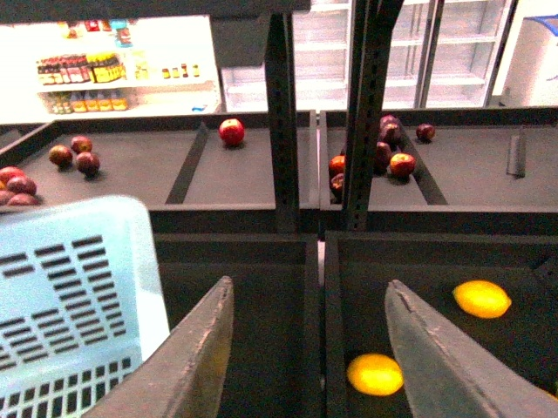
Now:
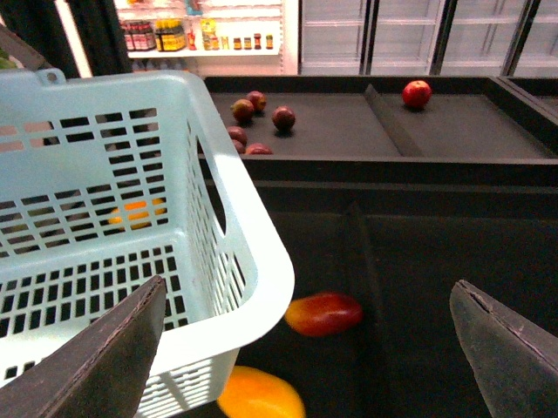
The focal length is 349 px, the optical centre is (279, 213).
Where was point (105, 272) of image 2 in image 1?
[56, 396]
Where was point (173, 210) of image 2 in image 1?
[131, 322]
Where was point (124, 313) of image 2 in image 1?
on the gripper
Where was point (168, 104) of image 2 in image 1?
[114, 231]
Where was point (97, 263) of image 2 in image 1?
[48, 384]
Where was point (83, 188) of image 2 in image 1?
[27, 316]
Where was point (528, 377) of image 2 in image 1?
on the gripper
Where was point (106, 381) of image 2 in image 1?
on the gripper
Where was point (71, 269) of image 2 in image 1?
[18, 393]
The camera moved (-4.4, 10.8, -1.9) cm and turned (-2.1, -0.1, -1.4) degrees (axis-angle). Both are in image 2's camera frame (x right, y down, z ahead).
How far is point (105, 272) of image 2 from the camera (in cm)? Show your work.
Same point in image 1: (56, 396)
Lens distortion: small
With the camera's turn undone = (56, 396) rotated by (2.1, 0.1, 1.4) degrees = (57, 374)
Parallax in y = 374 − 272 = 102 px
Pixels from centre = 374 − 213 = 161 px
Depth = (focal length × move down − pixels from centre × move ahead) ÷ parallax = (349 × 10.8 − 161 × (-1.9)) ÷ 102 = (3769.2 − (-305.9)) ÷ 102 = 4075.1 ÷ 102 = 40.0 cm
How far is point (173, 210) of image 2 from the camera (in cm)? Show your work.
Same point in image 1: (131, 322)
Lens distortion: small
With the camera's turn undone = (131, 322) rotated by (2.1, 0.1, 1.4) degrees = (131, 304)
Parallax in y = 304 − 210 = 94 px
Pixels from centre = 304 − 213 = 91 px
Depth = (focal length × move down − pixels from centre × move ahead) ÷ parallax = (349 × 10.8 − 91 × (-1.9)) ÷ 94 = (3769.2 − (-172.9)) ÷ 94 = 3942.1 ÷ 94 = 41.9 cm
